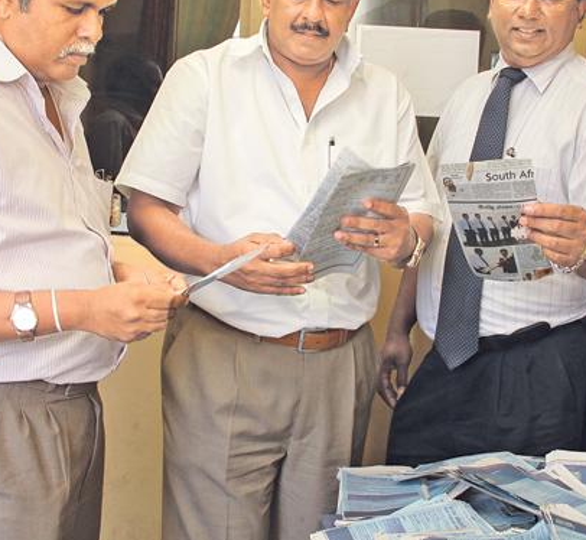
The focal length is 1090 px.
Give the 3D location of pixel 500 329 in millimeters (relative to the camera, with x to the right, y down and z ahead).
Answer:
(436, 126, 2295)

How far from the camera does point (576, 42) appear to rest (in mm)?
3099

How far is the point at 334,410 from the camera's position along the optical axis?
2.26 m

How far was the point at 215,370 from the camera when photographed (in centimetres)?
222

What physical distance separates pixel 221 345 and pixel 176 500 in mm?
348

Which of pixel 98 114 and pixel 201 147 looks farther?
pixel 98 114

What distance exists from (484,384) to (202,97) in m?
0.84

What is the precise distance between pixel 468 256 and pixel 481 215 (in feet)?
0.34

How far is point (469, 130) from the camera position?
8.01 ft

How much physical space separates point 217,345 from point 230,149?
402 millimetres

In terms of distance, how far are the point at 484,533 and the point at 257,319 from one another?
0.67 meters

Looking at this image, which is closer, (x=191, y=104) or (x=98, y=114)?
(x=191, y=104)

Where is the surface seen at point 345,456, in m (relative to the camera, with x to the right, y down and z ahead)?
(0.11, 0.39, 2.27)

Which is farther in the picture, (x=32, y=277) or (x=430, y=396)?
(x=430, y=396)

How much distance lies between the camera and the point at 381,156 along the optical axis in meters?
2.30

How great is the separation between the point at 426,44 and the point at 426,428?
1.31 m

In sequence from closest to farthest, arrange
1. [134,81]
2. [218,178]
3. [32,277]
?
1. [32,277]
2. [218,178]
3. [134,81]

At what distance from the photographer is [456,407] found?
7.70ft

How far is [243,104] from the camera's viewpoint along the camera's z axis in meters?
2.24

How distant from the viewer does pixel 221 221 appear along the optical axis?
2.20 m

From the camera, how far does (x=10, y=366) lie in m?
1.73

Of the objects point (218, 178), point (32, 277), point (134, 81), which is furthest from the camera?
point (134, 81)

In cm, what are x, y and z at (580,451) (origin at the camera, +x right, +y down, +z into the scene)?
(61, 38, 231)
